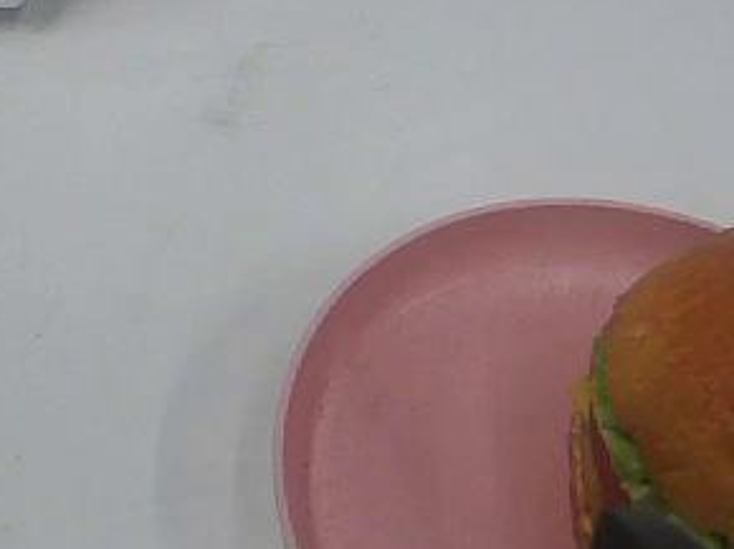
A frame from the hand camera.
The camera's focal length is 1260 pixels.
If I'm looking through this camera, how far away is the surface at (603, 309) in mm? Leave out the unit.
444
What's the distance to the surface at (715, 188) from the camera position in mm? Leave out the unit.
499
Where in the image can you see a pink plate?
(431, 494)
